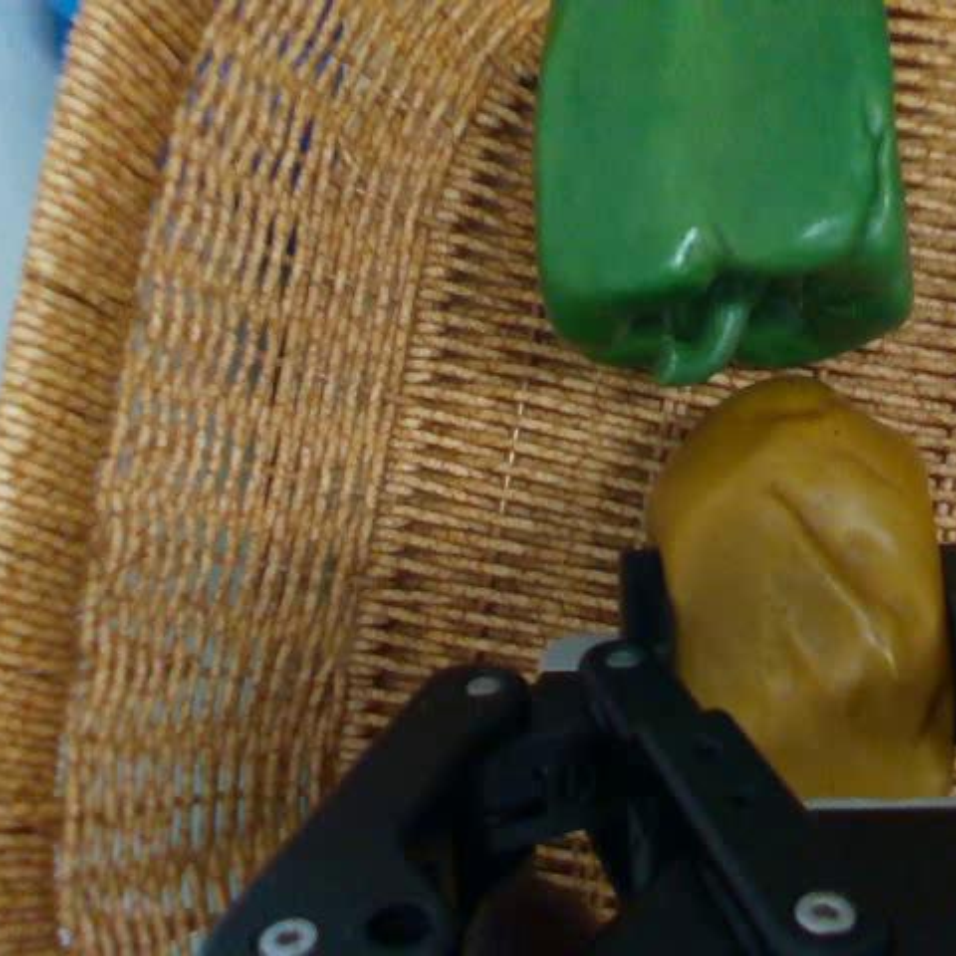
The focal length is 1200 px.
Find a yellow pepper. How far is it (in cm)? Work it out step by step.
Pixel: (813, 578)
Opposite edges: (671, 603), (941, 579)
Span in the image = √((941 − 671)² + (603 − 579)²) = 271 px
Actual span ≈ 3.9 cm
Depth = focal length × actual span / span in the image = 1200 × 3.9 / 271 = 17.3 cm
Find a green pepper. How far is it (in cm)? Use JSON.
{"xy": [721, 172], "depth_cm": 19.1}
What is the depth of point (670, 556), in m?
0.181
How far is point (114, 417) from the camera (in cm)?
22.2
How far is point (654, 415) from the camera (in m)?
0.250
